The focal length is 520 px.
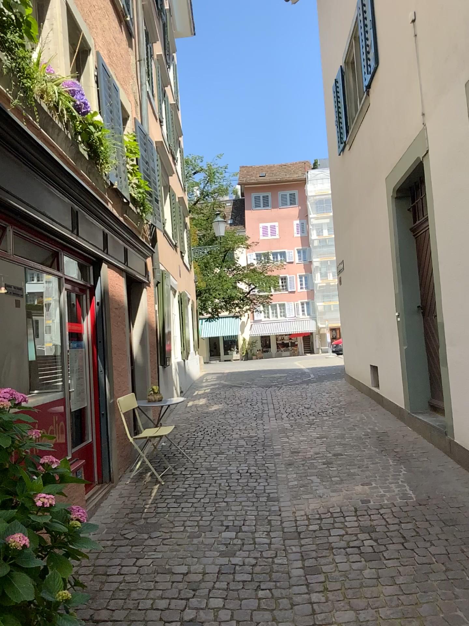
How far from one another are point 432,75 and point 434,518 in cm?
370

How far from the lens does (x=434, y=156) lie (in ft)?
15.7

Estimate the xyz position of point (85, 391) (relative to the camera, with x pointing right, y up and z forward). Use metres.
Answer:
(-1.33, -0.71, 4.63)

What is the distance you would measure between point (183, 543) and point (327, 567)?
1.00 m

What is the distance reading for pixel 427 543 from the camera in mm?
3268

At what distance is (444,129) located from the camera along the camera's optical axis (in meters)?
4.54

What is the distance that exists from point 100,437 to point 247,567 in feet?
7.11

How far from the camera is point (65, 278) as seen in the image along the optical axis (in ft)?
13.8

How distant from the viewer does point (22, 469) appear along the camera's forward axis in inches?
79.1

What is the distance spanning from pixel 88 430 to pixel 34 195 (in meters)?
2.23

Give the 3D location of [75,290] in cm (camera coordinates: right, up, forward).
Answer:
(-135, 17, 441)

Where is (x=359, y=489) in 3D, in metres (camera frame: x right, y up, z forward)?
(1.03, -1.48, 4.33)

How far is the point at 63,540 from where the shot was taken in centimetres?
209

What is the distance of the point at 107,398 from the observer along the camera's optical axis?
499 cm

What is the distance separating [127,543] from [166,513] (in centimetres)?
54

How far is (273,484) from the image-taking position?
182 inches

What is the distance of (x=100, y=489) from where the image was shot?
457cm
